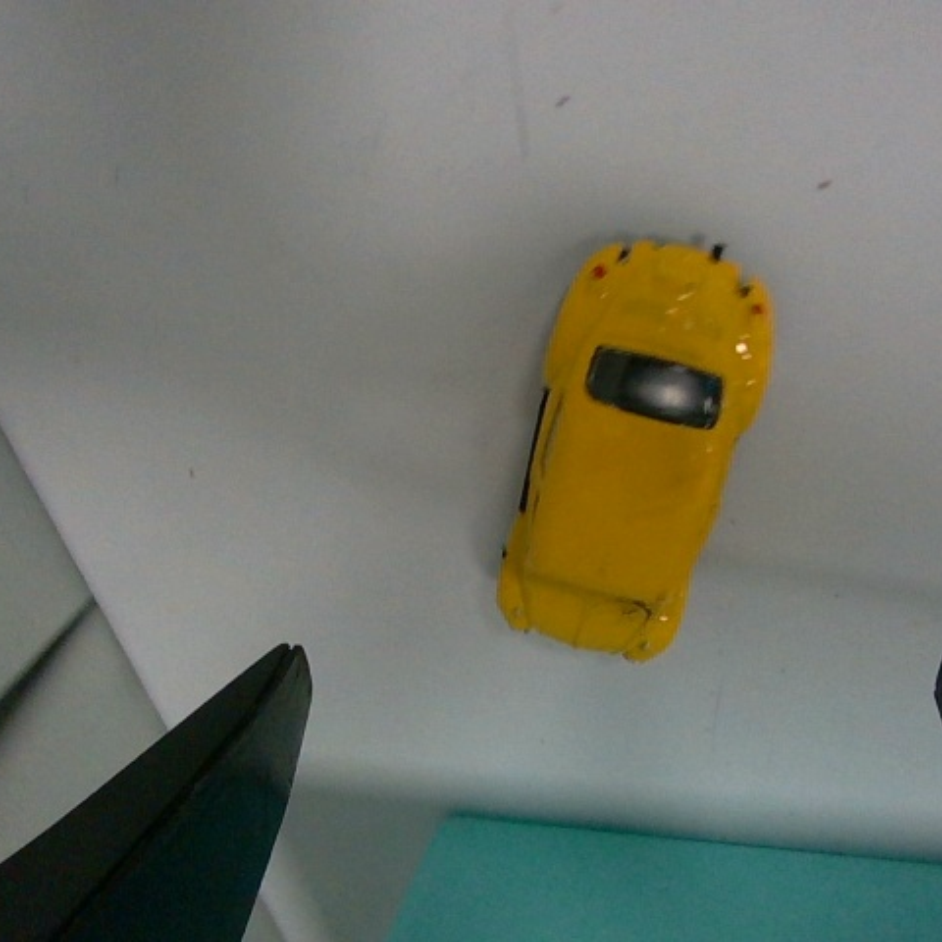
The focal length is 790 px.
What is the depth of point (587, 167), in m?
0.162
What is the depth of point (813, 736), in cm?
23.7
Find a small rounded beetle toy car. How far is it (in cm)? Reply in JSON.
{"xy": [660, 348], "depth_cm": 15.3}
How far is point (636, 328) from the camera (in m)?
0.154
